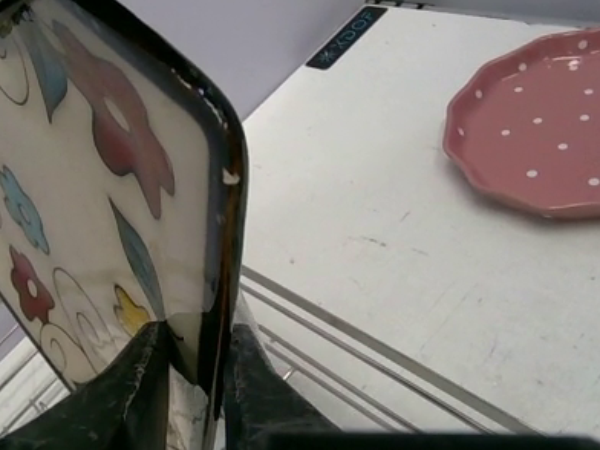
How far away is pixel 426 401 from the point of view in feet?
1.278

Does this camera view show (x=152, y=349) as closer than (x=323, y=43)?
Yes

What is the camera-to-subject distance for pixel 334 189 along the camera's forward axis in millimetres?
542

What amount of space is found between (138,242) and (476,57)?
52.6cm

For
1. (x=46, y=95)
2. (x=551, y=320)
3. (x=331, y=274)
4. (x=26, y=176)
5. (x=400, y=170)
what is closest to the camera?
(x=46, y=95)

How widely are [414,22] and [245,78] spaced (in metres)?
0.187

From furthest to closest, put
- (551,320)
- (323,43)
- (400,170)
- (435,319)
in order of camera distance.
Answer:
(323,43)
(400,170)
(435,319)
(551,320)

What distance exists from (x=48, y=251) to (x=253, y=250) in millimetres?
343

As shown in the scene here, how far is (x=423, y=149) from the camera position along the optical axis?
0.539 meters

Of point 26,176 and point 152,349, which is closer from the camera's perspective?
point 152,349

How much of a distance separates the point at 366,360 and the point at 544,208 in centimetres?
16.0

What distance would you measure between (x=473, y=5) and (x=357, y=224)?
326 mm

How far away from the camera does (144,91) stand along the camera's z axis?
0.337 feet

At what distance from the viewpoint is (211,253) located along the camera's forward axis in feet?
0.366

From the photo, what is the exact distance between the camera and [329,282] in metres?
0.476

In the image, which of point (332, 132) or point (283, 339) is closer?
point (283, 339)

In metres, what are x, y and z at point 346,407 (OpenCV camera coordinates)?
(0.031, 0.123, 0.402)

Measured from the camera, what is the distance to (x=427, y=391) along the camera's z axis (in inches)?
15.51

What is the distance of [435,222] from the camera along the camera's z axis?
0.482 metres

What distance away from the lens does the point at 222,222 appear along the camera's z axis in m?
0.106

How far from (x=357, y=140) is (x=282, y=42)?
16.5 centimetres

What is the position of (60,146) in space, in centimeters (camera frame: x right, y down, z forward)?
(-5.7, -1.9, 13.8)

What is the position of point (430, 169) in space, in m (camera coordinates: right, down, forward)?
(0.107, -0.045, 0.521)
